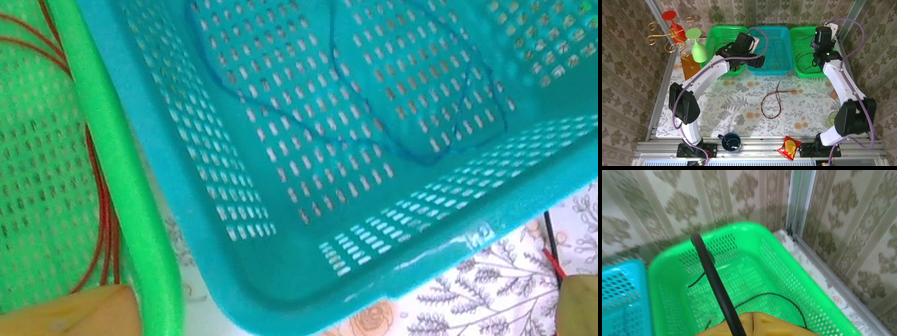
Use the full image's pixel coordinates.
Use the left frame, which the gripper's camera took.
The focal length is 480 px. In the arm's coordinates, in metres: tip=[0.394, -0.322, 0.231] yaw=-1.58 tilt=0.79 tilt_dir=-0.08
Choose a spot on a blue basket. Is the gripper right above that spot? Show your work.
Blue basket: at (456, 203)
Spot straight below the gripper: (329, 299)
Gap right in the picture ~ 0.062 m
Gap up in the picture ~ 0.043 m
Picture right, in the arm's axes = (cos(yaw), sin(yaw)) = (cos(-1.58), sin(-1.58)) = (-0.009, -1.000)
Picture up, in the arm's axes = (-sin(yaw), cos(yaw)) = (1.000, -0.009)
Move = gap right * picture right + gap up * picture up = 0.062 * (-0.009, -1.000) + 0.043 * (1.000, -0.009) = (0.042, -0.062) m
Goal = tip + move = (0.394, -0.322) + (0.042, -0.062) = (0.436, -0.384) m
Distance to move = sqrt(0.042**2 + (-0.062)**2) = 0.075 m
Lined up (within 0.02 m)? 0.075 >= 0.02, so no
